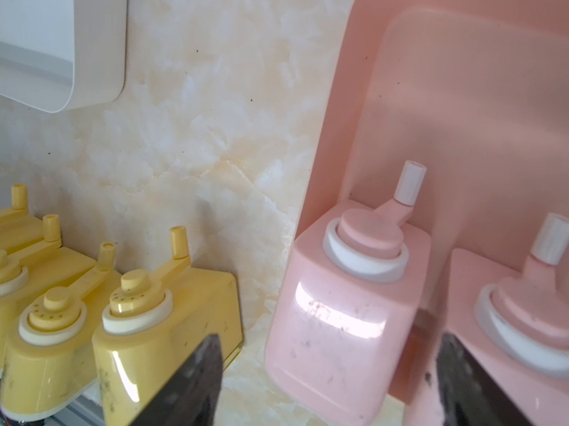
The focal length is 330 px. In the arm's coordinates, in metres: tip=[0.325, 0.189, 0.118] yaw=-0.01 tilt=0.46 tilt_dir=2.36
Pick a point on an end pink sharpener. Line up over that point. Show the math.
End pink sharpener: pixel (357, 265)
Spot straight below the gripper: (356, 309)
Gap right in the image ≈ 0.000 m
Gap up in the image ≈ 0.014 m
Image right, in the arm's axes = (cos(yaw), sin(yaw)) = (cos(-0.01), sin(-0.01)) = (1.000, -0.010)
Image up, in the arm's axes = (-sin(yaw), cos(yaw)) = (0.010, 1.000)
Move = gap right × image right + gap up × image up = 0.000 × (1.000, -0.010) + 0.014 × (0.010, 1.000) = (0.000, 0.014) m
Target = tip + move = (0.325, 0.189) + (0.000, 0.014) = (0.325, 0.203) m
Length of the move = √(0.000² + 0.014²) = 0.014 m
Already lined up (within 0.02 m)? 0.014 < 0.02, so yes
